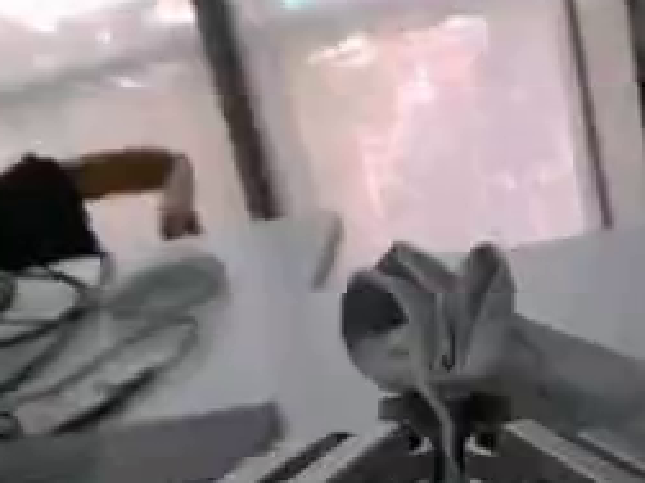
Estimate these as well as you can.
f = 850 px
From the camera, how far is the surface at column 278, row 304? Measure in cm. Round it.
approx. 66 cm
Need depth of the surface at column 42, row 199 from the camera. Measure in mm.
approx. 1694 mm
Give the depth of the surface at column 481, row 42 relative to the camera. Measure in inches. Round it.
approx. 66 in
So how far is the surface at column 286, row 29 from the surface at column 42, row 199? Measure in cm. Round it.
approx. 59 cm
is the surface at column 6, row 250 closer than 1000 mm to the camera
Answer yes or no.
no
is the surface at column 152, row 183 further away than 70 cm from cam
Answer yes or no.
yes
